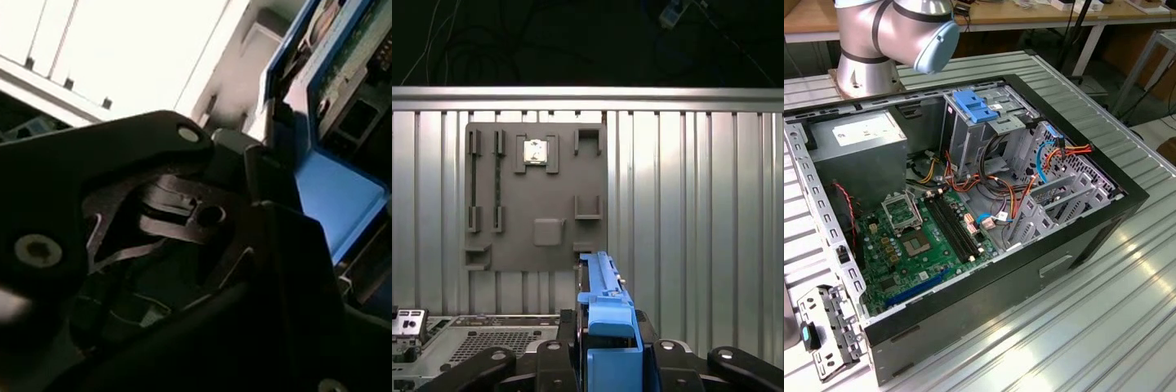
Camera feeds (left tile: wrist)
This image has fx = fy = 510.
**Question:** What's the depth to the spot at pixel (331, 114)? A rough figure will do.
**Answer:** around 13 centimetres

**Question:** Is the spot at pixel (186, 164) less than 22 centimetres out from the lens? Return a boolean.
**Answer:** true

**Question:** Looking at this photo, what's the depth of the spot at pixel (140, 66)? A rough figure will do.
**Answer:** around 49 centimetres

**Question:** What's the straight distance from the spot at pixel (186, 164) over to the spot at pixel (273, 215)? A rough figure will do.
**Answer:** around 2 centimetres

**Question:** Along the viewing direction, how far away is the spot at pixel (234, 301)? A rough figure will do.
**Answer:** around 8 centimetres

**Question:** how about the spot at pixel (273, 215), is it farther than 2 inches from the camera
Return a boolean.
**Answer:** true

